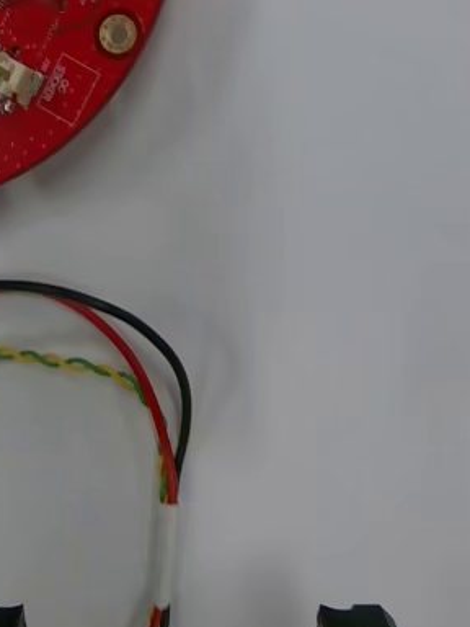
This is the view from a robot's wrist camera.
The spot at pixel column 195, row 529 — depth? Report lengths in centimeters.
About 13.7 cm from the camera.
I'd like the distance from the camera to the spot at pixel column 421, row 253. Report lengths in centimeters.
That's 12.7 cm.
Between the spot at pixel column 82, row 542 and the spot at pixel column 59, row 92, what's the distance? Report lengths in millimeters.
My estimate is 92 mm.
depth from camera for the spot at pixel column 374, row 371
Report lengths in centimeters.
Somewhere near 13.2 cm.
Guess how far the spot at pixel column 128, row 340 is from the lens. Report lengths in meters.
About 0.126 m.
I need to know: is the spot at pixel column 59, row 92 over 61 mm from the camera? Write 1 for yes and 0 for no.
1
